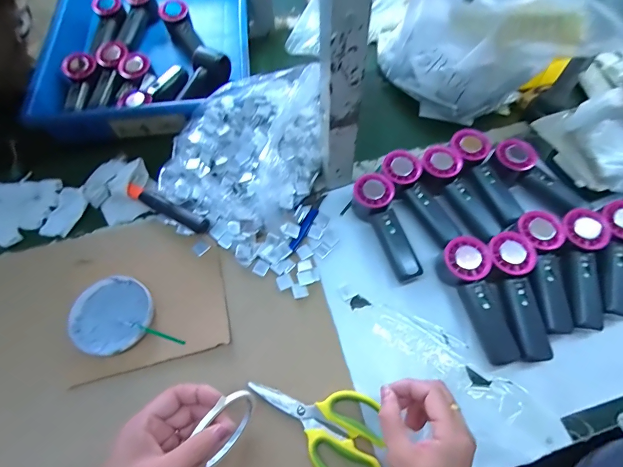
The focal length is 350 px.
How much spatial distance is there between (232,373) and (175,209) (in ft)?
0.815

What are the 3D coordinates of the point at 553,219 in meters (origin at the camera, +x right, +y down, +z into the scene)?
(0.321, -0.018, 0.461)

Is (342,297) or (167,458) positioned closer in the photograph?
(167,458)

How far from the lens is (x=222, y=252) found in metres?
0.514

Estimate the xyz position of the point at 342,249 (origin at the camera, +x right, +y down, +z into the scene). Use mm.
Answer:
(45, 23, 509)

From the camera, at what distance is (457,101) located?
0.563 metres

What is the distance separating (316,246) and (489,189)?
27.2 centimetres

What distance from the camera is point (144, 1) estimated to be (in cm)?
73.8

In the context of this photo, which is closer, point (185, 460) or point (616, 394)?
point (185, 460)

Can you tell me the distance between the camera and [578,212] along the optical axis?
47.0 centimetres

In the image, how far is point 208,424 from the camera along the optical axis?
0.326m

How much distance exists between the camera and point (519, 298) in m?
0.436

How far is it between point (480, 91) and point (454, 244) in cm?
28.0

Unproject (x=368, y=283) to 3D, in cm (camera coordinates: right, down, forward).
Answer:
(7.9, 6.9, 48.4)

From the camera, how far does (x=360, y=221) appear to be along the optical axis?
0.526 metres

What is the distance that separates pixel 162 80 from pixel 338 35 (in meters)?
0.446

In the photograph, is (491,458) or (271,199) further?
(271,199)

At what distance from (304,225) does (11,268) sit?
43.6 cm

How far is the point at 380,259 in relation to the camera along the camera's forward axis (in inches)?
19.55

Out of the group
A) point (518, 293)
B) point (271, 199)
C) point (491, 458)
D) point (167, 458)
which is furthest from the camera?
point (271, 199)

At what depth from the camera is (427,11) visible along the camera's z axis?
553 mm

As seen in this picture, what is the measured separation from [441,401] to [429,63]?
477 mm

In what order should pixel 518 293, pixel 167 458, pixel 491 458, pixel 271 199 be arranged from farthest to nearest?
pixel 271 199 → pixel 518 293 → pixel 491 458 → pixel 167 458
